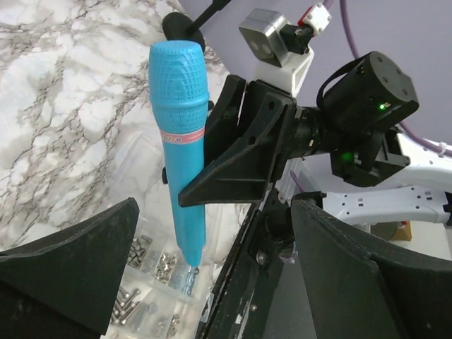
Input: How much approach distance remains between the fingertips and the blue microphone near x=178, y=73? No need to be exact.
Output: ~9 centimetres
Input: The blue microphone near x=178, y=73, left or right of the fingertips, and how much? No need to be exact.
Output: 3 centimetres left
